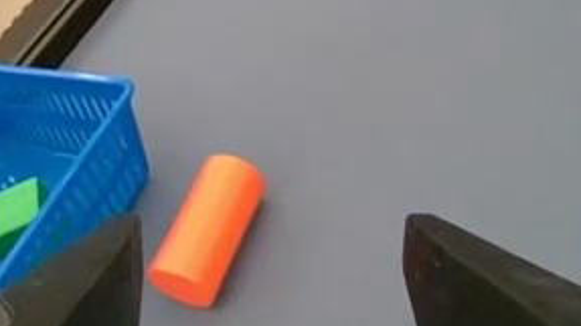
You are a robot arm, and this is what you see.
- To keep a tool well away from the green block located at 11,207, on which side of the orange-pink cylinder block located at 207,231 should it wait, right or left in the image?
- Right
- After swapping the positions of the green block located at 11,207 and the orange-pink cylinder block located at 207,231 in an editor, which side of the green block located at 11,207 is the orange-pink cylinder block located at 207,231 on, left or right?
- Left
